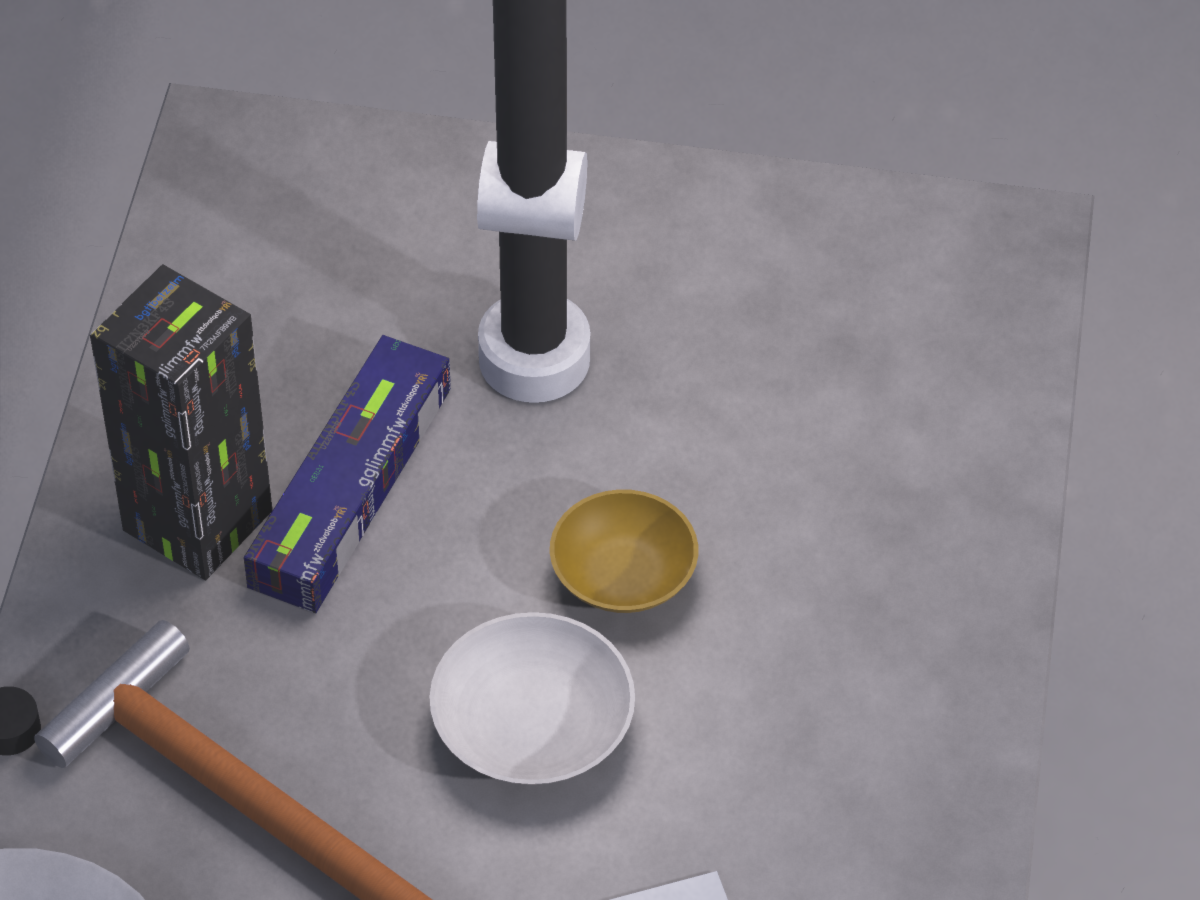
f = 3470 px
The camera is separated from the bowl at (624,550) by 2.23 metres.
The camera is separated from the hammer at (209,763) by 2.10 metres.
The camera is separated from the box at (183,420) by 2.08 metres.
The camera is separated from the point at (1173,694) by 3.06 metres.
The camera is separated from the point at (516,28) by 2.04 metres.
